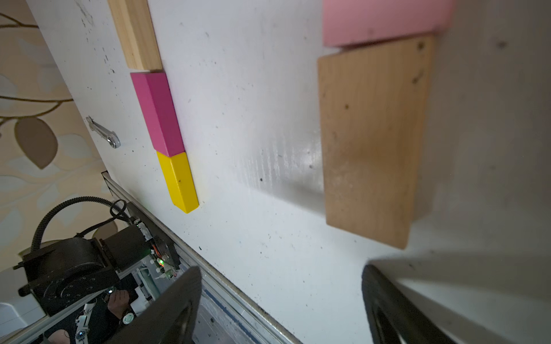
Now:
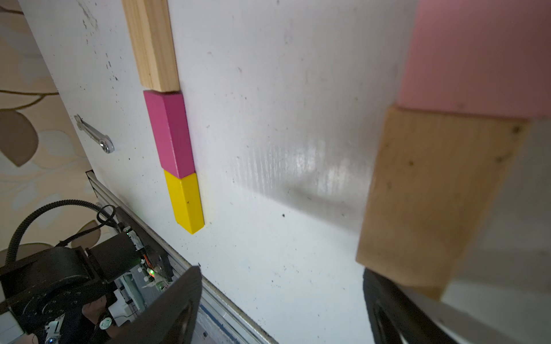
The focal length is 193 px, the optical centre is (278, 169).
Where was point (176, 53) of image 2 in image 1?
[155, 31]
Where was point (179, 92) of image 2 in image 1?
[162, 71]
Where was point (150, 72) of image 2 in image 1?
[133, 52]
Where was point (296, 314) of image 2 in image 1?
[285, 284]
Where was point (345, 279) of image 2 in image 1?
[322, 238]
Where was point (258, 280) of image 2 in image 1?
[249, 255]
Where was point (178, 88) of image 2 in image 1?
[161, 67]
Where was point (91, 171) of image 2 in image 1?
[106, 172]
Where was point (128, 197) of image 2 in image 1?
[137, 191]
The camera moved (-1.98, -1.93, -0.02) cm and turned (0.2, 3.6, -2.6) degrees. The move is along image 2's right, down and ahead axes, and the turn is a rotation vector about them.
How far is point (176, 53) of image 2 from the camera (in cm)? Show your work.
Same point in image 1: (155, 31)
Lens distortion: small, but non-square pixels can throw off triangulation
Depth ≈ 11.9 cm
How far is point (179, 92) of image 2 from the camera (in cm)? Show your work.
Same point in image 1: (162, 71)
Lens distortion: small, but non-square pixels can throw off triangulation
Depth ≈ 13.3 cm
